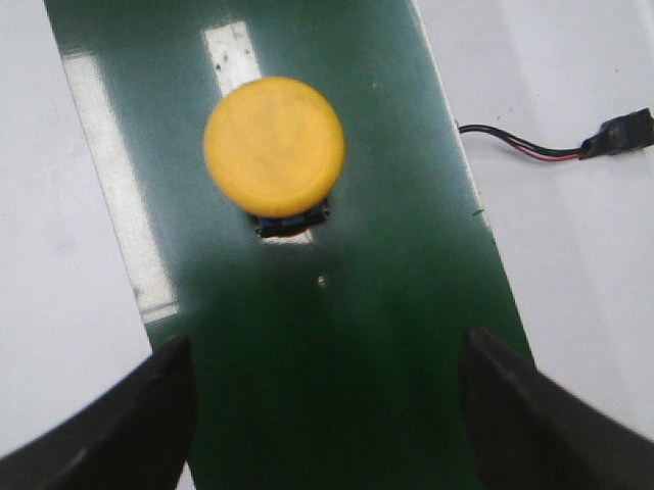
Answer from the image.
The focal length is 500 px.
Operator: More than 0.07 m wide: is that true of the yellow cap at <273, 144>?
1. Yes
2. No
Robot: 2
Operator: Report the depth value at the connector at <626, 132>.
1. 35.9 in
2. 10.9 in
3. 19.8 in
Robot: 2
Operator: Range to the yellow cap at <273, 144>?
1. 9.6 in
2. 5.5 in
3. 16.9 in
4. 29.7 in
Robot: 2
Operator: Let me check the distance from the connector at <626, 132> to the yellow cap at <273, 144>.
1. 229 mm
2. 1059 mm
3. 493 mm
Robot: 1
